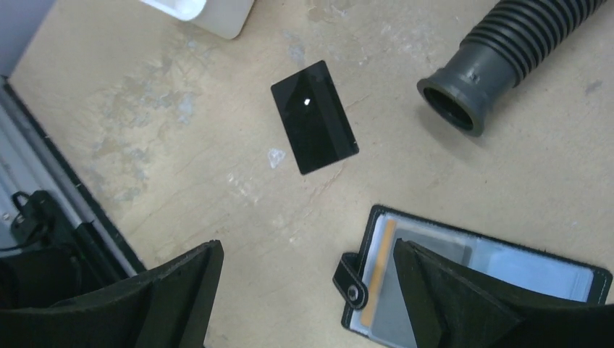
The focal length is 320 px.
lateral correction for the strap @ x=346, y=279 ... Right.
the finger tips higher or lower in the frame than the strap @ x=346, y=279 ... Higher.
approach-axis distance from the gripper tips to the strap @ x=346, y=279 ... 2.1 cm.
